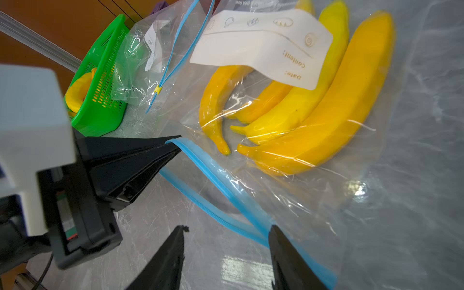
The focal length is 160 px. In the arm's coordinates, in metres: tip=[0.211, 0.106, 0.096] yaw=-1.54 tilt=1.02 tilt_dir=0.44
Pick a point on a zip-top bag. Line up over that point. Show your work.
Zip-top bag: at (313, 200)
Going straight down, the gripper lands at: (275, 230)
Error right in the picture ≈ 0.040 m
Error up in the picture ≈ 0.025 m
Picture right, in the arm's axes = (cos(yaw), sin(yaw)) = (cos(-1.54), sin(-1.54)) = (0.031, -1.000)
Picture up, in the arm's axes = (-sin(yaw), cos(yaw)) = (1.000, 0.031)
Move = error right · picture right + error up · picture up = 0.040 · (0.031, -1.000) + 0.025 · (1.000, 0.031) = (0.026, -0.039) m
New position = tip + move = (0.211, 0.106) + (0.026, -0.039) = (0.237, 0.067) m
Length of the move = √(0.026² + (-0.039)²) = 0.047 m
Lined up to begin with (within 0.02 m)? 0.047 ≥ 0.02, so no
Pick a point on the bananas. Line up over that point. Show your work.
Bananas: at (326, 113)
Going straight down, the gripper lands at: (275, 230)
Error right in the picture ≈ 0.067 m
Error up in the picture ≈ 0.091 m
Picture right, in the arm's axes = (cos(yaw), sin(yaw)) = (cos(-1.54), sin(-1.54)) = (0.031, -1.000)
Picture up, in the arm's axes = (-sin(yaw), cos(yaw)) = (1.000, 0.031)
Move = error right · picture right + error up · picture up = 0.067 · (0.031, -1.000) + 0.091 · (1.000, 0.031) = (0.093, -0.064) m
New position = tip + move = (0.211, 0.106) + (0.093, -0.064) = (0.304, 0.042) m
Length of the move = √(0.093² + (-0.064)²) = 0.113 m
Lined up to begin with (within 0.02 m)? 0.113 ≥ 0.02, so no
